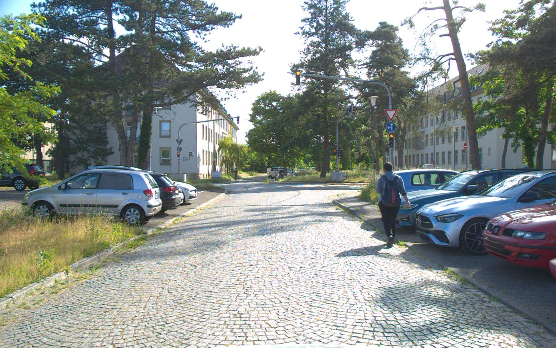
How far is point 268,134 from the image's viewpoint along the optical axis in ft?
224

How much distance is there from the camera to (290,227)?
12309 millimetres

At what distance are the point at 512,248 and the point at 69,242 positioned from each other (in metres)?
7.60

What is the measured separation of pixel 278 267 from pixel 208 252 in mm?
2062

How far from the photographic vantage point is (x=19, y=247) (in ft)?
25.7

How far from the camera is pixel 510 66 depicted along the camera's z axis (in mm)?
16123

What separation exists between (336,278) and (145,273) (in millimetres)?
2886

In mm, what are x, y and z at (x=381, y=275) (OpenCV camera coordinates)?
(1459, 1464, 6917)

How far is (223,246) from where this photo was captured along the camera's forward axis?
31.0 feet

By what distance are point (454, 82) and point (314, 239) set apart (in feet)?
79.2

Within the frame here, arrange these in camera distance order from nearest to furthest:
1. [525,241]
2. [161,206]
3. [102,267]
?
[525,241], [102,267], [161,206]

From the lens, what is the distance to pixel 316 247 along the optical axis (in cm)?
910

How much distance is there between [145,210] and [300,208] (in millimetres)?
6814

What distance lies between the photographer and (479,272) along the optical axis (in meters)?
7.19

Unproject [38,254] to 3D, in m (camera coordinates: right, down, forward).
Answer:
(-4.02, 1.30, 7.70)

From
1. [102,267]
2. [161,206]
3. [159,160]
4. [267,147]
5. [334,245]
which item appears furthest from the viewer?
[267,147]

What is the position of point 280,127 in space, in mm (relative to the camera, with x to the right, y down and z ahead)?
(-303, -6109, 67957)

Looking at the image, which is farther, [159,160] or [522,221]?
[159,160]

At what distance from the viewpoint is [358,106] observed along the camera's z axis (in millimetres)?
49603

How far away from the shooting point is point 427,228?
9.12m

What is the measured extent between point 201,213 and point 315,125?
39.4 m

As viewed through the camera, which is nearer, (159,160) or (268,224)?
(268,224)

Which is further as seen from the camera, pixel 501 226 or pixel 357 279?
pixel 501 226
